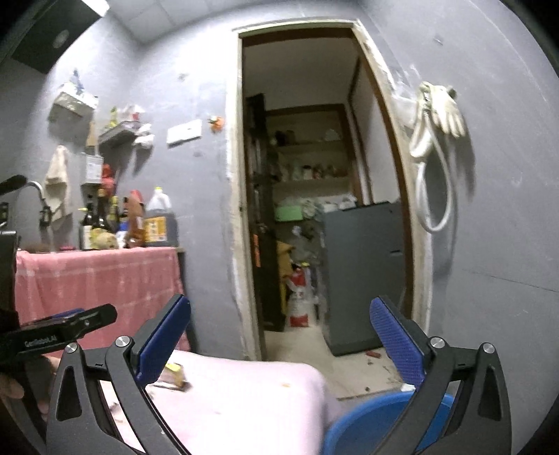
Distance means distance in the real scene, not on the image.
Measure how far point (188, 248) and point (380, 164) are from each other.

That's roughly 141.9 centimetres.

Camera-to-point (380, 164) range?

Depth: 143.2 centimetres.

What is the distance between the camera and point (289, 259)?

It's about 172.9 centimetres away.

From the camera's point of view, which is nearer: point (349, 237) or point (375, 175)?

I'd say point (349, 237).

